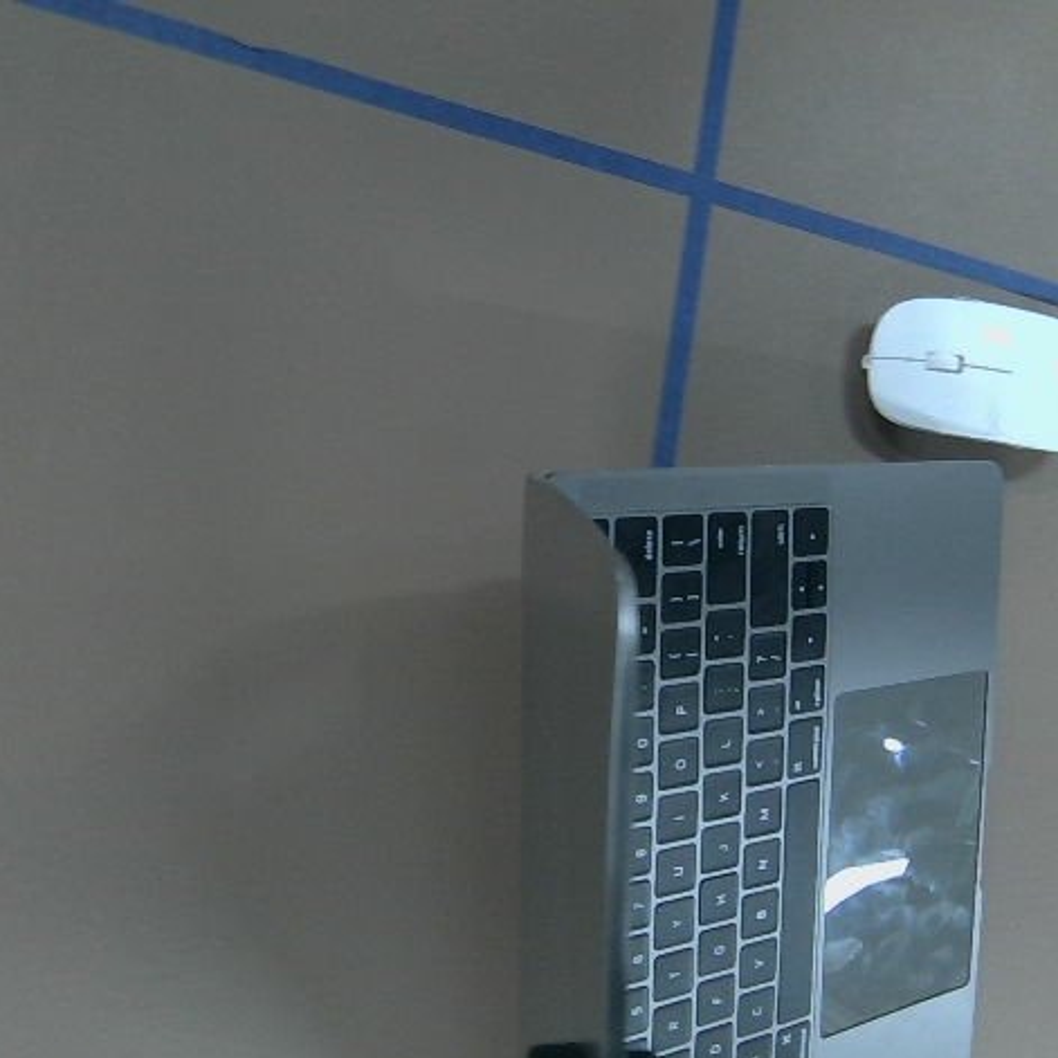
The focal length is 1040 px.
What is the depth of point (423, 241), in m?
0.393
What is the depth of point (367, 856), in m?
0.387
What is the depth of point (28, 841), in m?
0.353
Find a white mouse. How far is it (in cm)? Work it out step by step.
Pixel: (973, 369)
Opposite edges: (972, 436), (994, 303)
Apparent size = √((994 − 972)² + (436 − 303)²) = 135 px
True size ≈ 5.7 cm
Depth = focal length × true size / apparent size = 1040 × 5.7 / 135 = 43.9 cm
